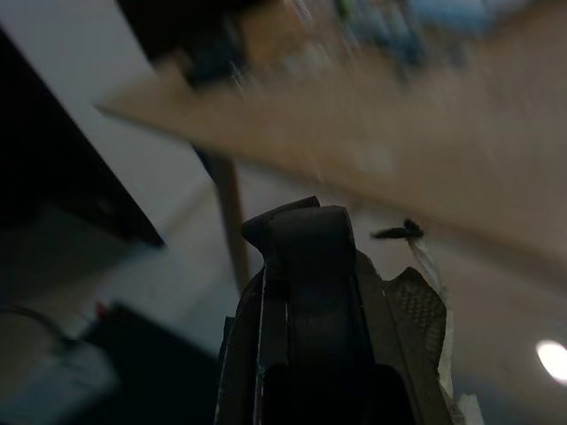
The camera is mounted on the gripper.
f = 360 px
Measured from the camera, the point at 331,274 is 0.084 metres away.
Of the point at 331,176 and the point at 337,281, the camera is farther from the point at 331,176.
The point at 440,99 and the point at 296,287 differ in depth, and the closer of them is the point at 296,287.
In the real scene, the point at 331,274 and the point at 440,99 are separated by 0.284 metres, point to point.
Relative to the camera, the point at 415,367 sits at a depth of 0.065 metres.
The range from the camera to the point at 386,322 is 0.073 metres.
